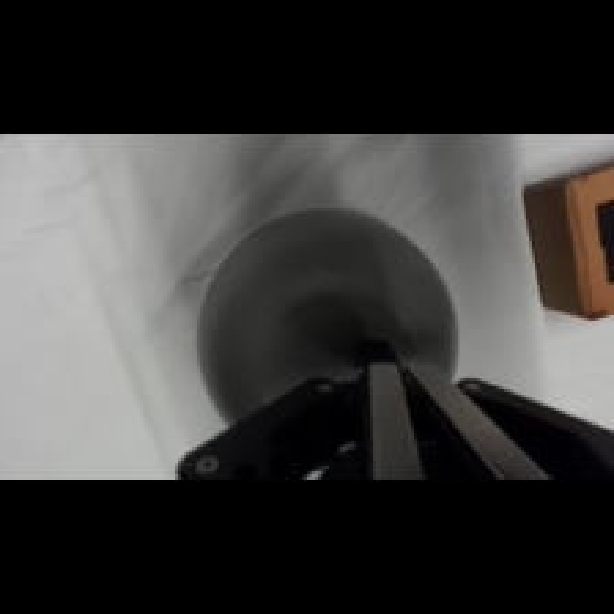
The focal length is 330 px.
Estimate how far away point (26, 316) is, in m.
0.222
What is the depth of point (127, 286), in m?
0.222
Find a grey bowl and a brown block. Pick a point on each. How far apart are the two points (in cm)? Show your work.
Grey bowl: at (294, 316), depth ≈ 16.7 cm
Brown block: at (576, 239), depth ≈ 19.9 cm
Offset across the image ≈ 17.4 cm
Depth offset = 19.9 - 16.7 = 3.2 cm
Straight-line distance = sqrt(offset across the image^2 + depth offset^2) = sqrt(17.4^2 + 3.2^2) = 17.7 cm
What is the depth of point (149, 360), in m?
0.233
